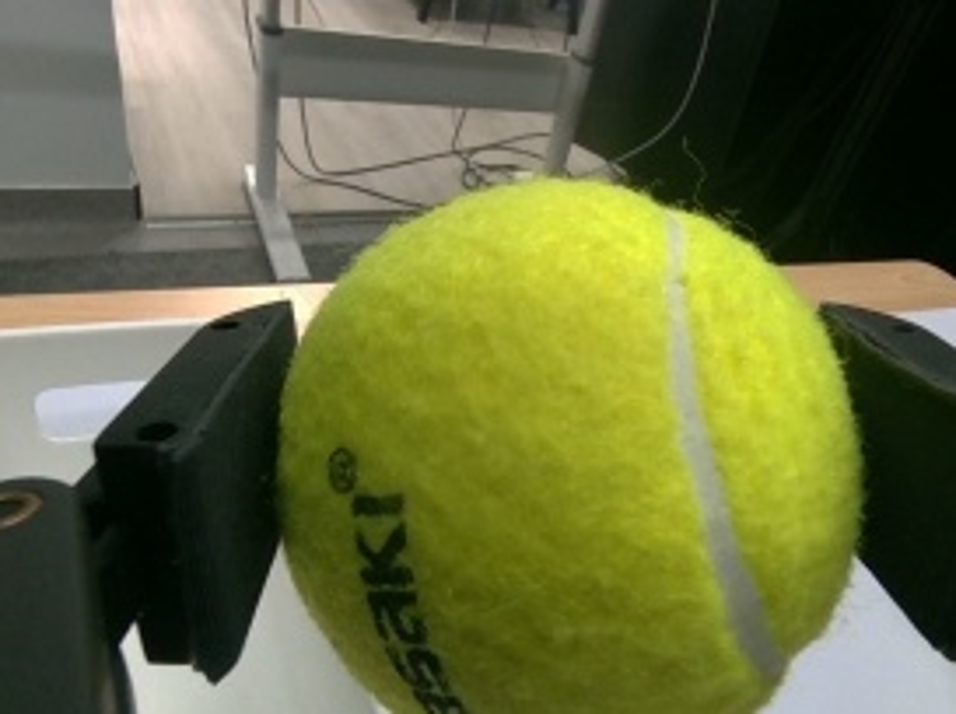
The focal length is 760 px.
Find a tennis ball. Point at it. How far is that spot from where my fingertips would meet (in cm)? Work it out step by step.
Where the fingertips would meet: at (538, 387), depth ≈ 10.8 cm
Tennis ball: at (569, 463), depth ≈ 6.0 cm
Ahead = object depth - fingertip depth = 6.0 - 10.8 = -4.8 cm
Right of the fingertips ≈ 0.0 cm
Down from the fingertips ≈ 0.8 cm
Distance = sqrt(ahead^2 + right^2 + down^2) = sqrt((-4.8)^2 + 0.0^2 + 0.8^2) = 4.9 cm
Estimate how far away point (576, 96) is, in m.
1.978
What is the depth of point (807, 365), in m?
0.070
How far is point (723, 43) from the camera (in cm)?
184.6
